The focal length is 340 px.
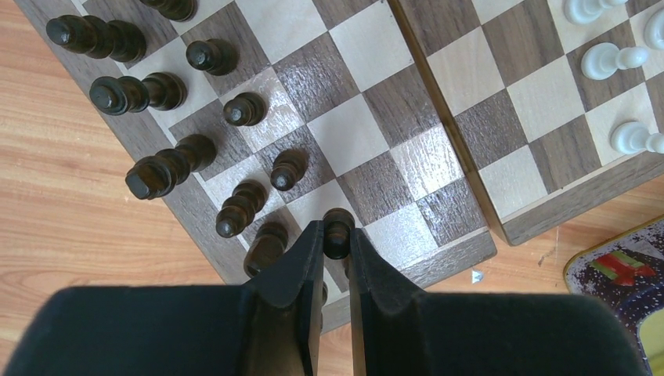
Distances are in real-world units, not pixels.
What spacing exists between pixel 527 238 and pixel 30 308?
0.315 meters

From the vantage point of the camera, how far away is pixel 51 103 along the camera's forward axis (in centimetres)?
18.3

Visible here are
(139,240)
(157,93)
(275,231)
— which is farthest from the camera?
(139,240)

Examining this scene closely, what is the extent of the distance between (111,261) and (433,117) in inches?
8.35

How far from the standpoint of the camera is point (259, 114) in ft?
0.500

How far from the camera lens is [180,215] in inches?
7.01

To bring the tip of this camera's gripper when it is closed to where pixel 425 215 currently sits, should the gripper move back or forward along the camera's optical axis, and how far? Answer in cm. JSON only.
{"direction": "forward", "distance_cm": 2.8}

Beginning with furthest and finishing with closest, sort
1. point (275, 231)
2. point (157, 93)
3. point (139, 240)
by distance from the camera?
point (139, 240) > point (275, 231) > point (157, 93)

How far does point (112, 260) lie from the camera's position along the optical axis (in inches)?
8.38

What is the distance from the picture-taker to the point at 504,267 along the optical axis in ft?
0.716

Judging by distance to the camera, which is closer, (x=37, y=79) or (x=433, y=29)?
(x=433, y=29)

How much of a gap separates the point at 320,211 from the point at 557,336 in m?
0.149

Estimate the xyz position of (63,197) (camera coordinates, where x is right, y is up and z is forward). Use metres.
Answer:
(-0.164, -0.004, 0.199)

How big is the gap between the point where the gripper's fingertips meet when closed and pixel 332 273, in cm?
4.8

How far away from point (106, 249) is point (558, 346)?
9.68 inches

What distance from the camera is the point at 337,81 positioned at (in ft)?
0.514

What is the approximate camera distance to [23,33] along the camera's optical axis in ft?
0.564

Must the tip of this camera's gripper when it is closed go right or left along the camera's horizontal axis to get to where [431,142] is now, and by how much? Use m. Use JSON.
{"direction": "right", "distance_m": 0.047}

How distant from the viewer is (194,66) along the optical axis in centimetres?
13.1

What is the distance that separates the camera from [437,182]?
0.172 m

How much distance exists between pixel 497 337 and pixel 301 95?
144 millimetres

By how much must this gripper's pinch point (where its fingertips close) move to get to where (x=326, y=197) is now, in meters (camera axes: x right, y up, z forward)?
(-0.005, 0.016, 0.025)

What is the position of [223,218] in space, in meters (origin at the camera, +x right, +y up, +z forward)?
(-0.047, -0.011, 0.138)

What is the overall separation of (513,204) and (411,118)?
7.2cm

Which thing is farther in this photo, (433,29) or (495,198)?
(495,198)

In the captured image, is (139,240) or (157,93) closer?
(157,93)

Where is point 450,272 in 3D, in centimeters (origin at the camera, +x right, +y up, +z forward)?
(6.3, -4.6, 18.9)
